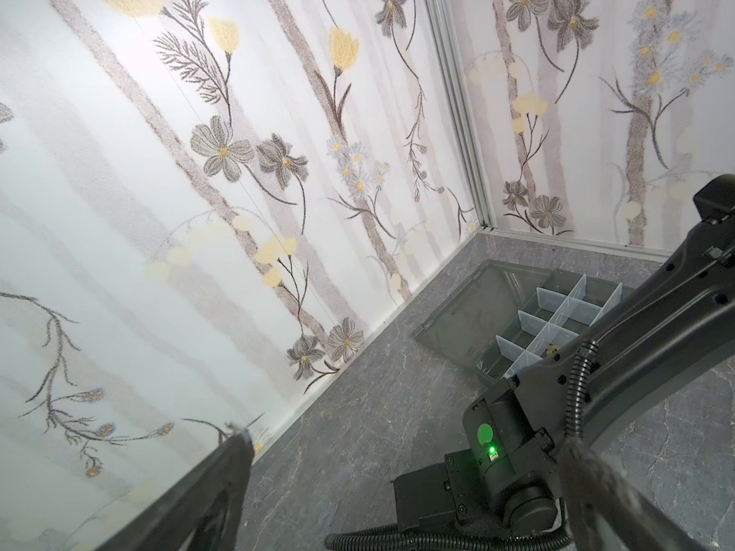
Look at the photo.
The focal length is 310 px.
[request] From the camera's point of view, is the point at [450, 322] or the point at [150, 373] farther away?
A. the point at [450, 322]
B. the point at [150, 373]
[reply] A
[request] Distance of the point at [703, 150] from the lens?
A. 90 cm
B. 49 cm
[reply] B
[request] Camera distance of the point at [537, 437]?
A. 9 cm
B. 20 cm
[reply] B
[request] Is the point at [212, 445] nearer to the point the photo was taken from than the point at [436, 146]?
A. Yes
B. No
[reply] A
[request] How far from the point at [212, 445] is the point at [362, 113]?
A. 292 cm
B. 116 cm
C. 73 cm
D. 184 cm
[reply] C
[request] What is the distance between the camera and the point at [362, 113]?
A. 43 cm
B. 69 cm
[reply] B
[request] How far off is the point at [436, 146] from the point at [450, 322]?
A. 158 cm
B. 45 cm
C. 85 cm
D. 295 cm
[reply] B
